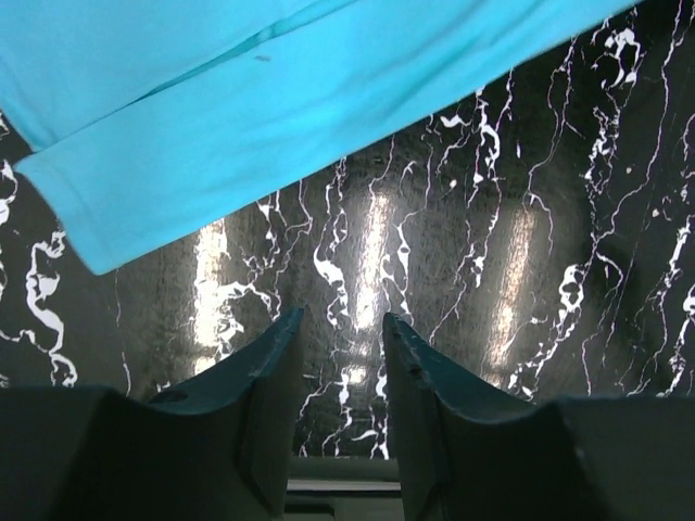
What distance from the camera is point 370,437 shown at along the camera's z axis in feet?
1.277

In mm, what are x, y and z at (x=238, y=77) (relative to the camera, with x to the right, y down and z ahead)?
(-78, -131, 296)

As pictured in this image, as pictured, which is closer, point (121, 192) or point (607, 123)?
point (121, 192)

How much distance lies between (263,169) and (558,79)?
24.2 cm

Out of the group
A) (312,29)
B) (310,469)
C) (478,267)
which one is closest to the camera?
(312,29)

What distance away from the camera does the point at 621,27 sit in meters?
0.327

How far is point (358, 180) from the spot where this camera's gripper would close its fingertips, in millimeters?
200

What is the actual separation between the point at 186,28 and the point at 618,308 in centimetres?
42.5

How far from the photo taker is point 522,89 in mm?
329

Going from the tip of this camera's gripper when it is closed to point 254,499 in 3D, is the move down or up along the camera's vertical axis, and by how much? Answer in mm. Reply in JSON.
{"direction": "down", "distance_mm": 22}

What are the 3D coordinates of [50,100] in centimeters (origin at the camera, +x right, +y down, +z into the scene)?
(-20.3, -11.2, 28.4)

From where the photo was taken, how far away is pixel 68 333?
332 millimetres

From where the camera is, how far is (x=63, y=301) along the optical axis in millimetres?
325

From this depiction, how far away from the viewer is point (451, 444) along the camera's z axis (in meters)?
0.054

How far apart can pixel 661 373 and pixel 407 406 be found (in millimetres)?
446

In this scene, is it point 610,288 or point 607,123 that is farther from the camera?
point 610,288

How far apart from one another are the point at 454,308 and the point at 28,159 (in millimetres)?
342

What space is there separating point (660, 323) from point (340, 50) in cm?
38.1

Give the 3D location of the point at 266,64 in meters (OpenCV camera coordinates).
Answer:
(-0.058, -0.141, 0.296)

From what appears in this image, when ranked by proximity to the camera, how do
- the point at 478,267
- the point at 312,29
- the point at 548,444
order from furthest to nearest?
the point at 478,267, the point at 312,29, the point at 548,444

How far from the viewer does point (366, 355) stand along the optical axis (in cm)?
36.8

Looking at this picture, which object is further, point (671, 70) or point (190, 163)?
point (671, 70)

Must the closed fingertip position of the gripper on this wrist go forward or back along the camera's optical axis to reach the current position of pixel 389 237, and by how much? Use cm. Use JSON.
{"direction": "forward", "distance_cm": 19.6}

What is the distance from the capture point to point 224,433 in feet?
0.168

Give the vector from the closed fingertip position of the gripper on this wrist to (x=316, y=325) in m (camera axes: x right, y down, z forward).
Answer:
(-0.025, 0.031, 0.206)

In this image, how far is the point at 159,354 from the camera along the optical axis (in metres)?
0.345

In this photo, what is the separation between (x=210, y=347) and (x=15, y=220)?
16.9 centimetres
